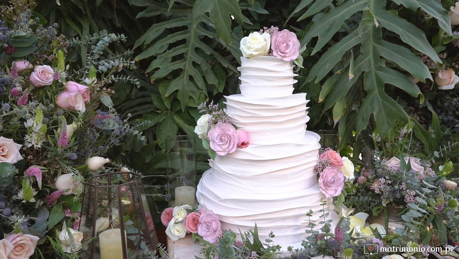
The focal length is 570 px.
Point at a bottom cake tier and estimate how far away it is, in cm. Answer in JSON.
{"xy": [264, 210], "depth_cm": 134.7}
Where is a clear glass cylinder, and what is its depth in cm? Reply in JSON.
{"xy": [181, 170], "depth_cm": 164.9}
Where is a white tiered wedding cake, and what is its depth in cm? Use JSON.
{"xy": [267, 158], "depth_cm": 135.4}
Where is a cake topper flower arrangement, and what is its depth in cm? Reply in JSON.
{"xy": [273, 45], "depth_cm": 141.7}
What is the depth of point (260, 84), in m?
1.41
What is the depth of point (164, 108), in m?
1.95
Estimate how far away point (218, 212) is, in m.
1.40
